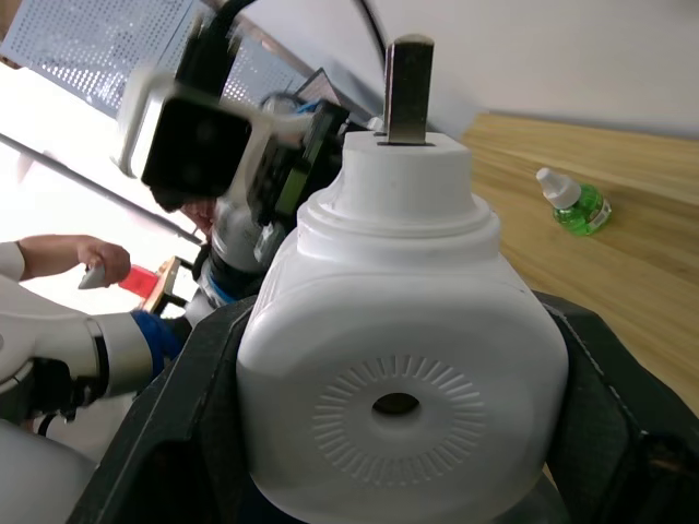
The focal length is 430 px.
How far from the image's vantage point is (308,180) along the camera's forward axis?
0.20 m

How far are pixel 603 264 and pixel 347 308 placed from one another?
17.54 inches

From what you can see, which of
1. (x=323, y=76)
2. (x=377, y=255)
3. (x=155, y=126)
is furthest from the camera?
(x=323, y=76)

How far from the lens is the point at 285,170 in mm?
194

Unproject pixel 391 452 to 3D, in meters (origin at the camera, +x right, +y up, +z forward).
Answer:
(0.008, -0.035, 0.076)

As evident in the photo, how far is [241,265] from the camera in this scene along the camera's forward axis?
315 millimetres

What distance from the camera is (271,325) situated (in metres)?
0.07

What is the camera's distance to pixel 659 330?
356mm

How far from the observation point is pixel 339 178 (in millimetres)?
79

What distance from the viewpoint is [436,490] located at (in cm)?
7.9

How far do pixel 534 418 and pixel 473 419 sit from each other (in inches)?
0.40

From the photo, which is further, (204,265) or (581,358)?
(204,265)

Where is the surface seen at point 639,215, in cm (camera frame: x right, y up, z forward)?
(28.8, 4.3, 41.6)

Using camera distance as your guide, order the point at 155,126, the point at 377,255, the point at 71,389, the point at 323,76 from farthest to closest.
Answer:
the point at 323,76, the point at 71,389, the point at 155,126, the point at 377,255

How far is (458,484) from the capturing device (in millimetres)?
78

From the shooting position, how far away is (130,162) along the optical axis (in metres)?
0.17

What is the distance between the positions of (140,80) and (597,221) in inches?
17.13

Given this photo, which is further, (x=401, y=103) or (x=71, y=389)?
(x=71, y=389)

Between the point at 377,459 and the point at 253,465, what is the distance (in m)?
0.02

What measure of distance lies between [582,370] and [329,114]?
6.28 inches

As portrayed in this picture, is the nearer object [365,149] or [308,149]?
[365,149]

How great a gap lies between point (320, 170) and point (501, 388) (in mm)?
149

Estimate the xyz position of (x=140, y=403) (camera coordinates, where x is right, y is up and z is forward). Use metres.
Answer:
(-0.030, -0.021, 0.061)
